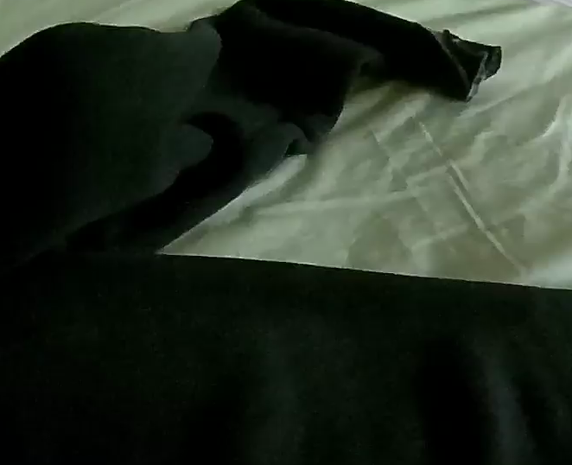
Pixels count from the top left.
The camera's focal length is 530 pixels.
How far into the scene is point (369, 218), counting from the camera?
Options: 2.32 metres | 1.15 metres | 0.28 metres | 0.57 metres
0.28 metres

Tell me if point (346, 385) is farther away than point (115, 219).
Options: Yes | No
No

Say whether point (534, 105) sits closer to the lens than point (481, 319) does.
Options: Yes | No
No

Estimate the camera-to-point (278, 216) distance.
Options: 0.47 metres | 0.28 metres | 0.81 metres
0.28 metres

